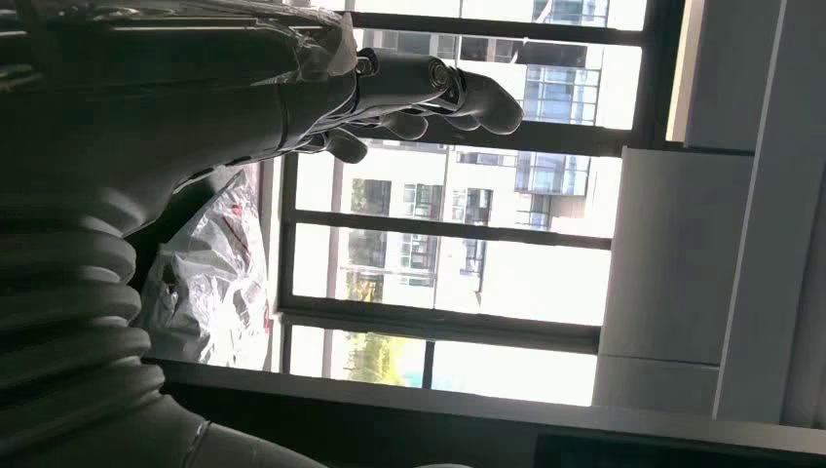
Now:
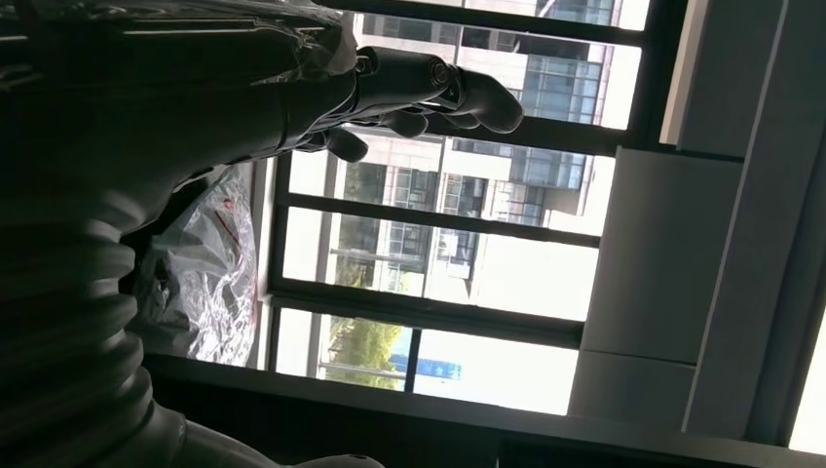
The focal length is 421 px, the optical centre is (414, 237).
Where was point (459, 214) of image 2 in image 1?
[466, 224]
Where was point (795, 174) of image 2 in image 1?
[807, 164]
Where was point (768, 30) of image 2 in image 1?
[767, 23]
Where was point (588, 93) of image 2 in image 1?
[589, 99]
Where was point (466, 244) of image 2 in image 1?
[474, 255]
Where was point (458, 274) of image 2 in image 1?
[468, 286]
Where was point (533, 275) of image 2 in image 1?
[545, 281]
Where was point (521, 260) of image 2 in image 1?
[532, 267]
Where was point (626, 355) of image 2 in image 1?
[646, 358]
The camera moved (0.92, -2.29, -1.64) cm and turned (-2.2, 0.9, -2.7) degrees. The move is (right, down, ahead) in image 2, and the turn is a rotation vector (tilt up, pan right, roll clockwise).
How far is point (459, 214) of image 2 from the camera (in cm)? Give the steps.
Same point in image 1: (466, 224)
Lens distortion: small
Without the rotation = (466, 224) rotated by (2.2, -0.9, 2.7) degrees = (460, 210)
Parallax in y = 210 - 214 = -4 px, too small to triangulate
Depth: about 210.8 cm
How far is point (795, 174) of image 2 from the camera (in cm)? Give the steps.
Same point in image 1: (807, 164)
Lens distortion: small
Without the rotation = (807, 164) rotated by (2.2, -0.9, 2.7) degrees = (801, 167)
Parallax in y = 167 - 174 = -7 px, too small to triangulate
Depth: about 162.1 cm
